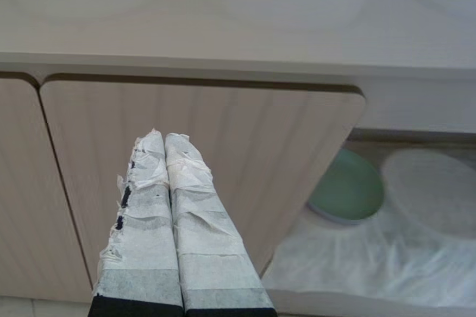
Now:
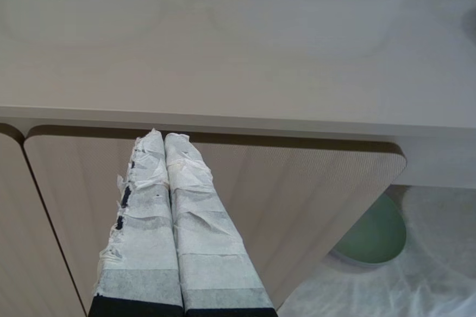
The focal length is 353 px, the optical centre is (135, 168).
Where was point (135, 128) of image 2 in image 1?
[136, 74]
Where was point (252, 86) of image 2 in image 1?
[235, 39]
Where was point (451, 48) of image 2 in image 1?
[409, 10]
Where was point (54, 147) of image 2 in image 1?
[65, 93]
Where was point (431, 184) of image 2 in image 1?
[391, 127]
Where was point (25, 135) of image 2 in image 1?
[40, 81]
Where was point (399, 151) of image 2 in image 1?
[359, 92]
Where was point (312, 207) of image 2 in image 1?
[290, 150]
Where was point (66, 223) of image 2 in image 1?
[74, 172]
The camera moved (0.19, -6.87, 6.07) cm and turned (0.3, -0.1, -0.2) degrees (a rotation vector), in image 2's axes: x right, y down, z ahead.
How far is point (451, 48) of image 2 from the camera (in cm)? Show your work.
Same point in image 1: (409, 10)
Lens distortion: small
With the camera's turn undone = (409, 10) rotated by (-0.3, 0.1, 0.2) degrees = (410, 13)
Shift in x = 410 − 451 = -41 px
Pixels from centre = 410 − 135 = 275 px
Depth = (focal length × move right − pixels from centre × move ahead) / shift = (353 × 0.19 − 275 × 6.07) / (-41) = (67.07 − 1669.25) / (-41) = -1602.18 / (-41) = 39.1 cm
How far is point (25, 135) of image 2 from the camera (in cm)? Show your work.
Same point in image 1: (40, 81)
Lens distortion: small
With the camera's turn undone = (40, 81) rotated by (-0.3, 0.1, 0.2) degrees = (41, 83)
Shift in y = 83 − 135 = -52 px
Pixels from centre = 83 − 168 = -85 px
Depth = (focal length × move down − pixels from centre × move ahead) / shift = (353 × (-6.87) − (-85) × 6.07) / (-52) = (-2425.11 − (-515.95)) / (-52) = -1909.16 / (-52) = 36.7 cm
